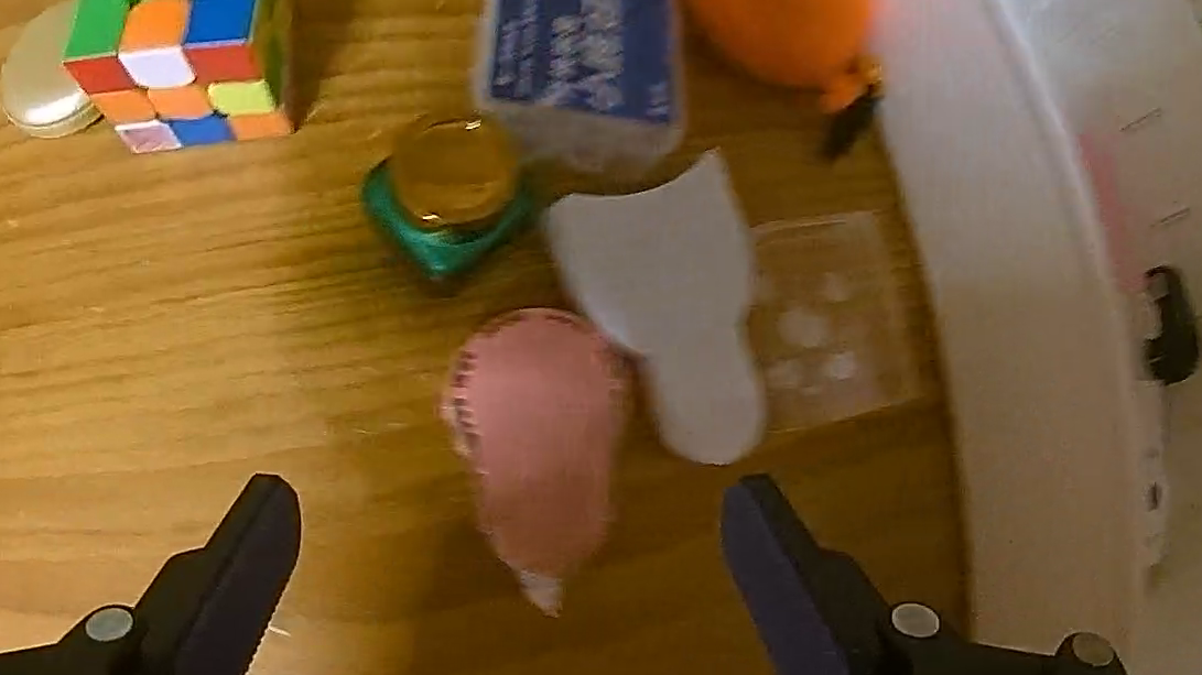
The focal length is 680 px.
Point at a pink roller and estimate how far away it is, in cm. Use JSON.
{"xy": [535, 388], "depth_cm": 17.7}
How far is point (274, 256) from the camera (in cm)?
19.3
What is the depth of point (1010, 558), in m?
0.171
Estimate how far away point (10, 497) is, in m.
0.164
